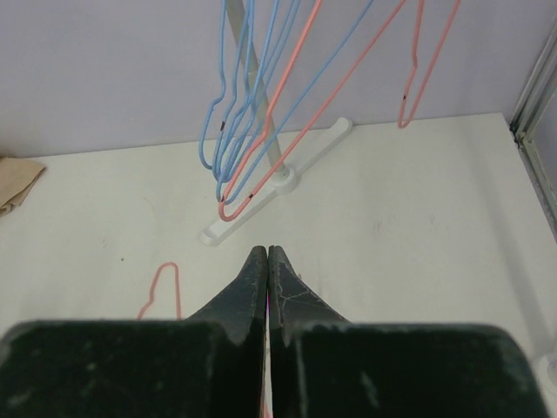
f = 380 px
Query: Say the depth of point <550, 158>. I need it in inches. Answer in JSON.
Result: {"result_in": 26.2}
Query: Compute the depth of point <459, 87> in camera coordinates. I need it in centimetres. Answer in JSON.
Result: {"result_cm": 69.2}
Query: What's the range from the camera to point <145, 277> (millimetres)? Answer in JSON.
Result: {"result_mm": 656}
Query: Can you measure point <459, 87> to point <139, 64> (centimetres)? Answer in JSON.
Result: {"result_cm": 58.5}
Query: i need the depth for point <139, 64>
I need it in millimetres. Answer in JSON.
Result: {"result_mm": 674}
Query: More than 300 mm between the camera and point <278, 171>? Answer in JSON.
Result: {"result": true}
